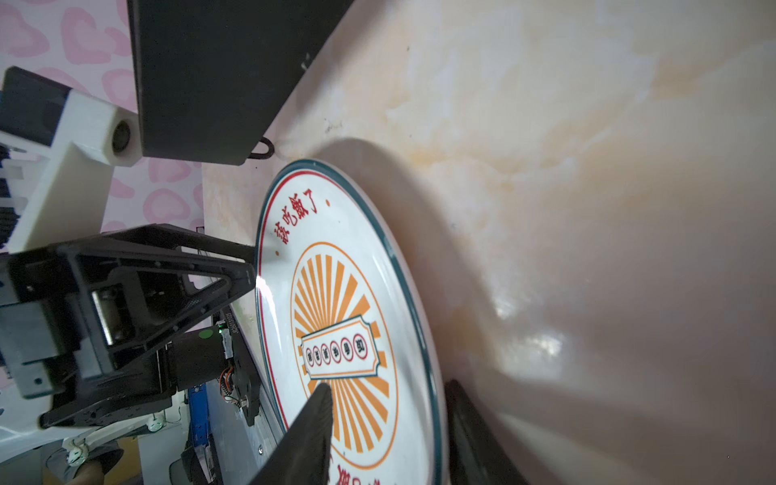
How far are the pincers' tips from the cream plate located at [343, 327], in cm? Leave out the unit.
5.6
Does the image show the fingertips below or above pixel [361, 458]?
above
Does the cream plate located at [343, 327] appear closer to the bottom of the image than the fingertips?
no
